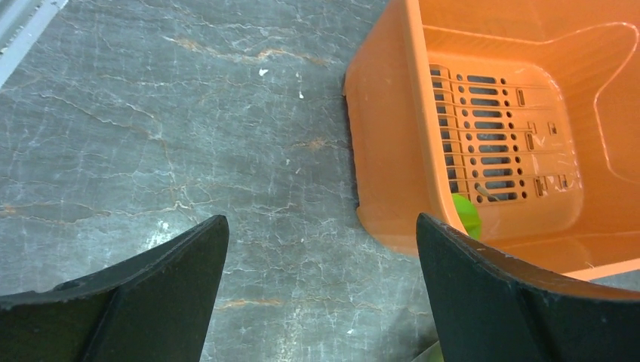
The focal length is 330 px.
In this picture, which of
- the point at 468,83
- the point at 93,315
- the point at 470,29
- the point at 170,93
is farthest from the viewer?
the point at 468,83

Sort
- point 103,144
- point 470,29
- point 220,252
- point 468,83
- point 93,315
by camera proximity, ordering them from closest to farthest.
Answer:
1. point 93,315
2. point 220,252
3. point 103,144
4. point 470,29
5. point 468,83

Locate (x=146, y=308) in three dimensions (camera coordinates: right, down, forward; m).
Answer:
(-0.045, 0.032, 0.081)

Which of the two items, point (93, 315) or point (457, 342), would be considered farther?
point (457, 342)

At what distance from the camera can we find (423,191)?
21.7 centimetres

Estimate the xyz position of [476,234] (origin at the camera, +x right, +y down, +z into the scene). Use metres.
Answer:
(0.162, 0.056, 0.347)

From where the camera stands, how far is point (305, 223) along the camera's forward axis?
0.337 meters

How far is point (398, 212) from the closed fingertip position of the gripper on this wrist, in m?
0.124

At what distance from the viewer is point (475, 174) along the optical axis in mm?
408

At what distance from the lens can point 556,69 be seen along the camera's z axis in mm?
455

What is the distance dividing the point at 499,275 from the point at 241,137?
0.947 ft

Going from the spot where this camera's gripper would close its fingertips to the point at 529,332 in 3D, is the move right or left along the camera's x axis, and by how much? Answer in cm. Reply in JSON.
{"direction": "right", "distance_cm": 4.4}

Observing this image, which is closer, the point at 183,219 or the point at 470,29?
the point at 183,219

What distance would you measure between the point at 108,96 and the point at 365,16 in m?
0.304

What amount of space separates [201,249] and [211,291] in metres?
0.021

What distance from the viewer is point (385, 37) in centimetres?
25.5

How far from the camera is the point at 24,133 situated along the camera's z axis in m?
0.268

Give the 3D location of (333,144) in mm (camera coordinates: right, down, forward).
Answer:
(9, -42, 363)

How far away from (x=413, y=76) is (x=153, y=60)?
251 mm

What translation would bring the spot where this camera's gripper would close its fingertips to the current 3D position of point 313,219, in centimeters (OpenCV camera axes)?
(-1.0, 2.1, 19.1)

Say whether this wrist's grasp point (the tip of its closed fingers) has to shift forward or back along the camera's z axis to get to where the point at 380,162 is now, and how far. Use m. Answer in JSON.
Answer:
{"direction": "forward", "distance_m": 0.125}

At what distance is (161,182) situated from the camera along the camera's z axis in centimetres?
29.7

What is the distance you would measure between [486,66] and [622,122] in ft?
0.593

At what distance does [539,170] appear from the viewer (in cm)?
43.7

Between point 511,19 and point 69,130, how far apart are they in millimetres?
461

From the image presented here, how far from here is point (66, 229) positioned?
0.875ft
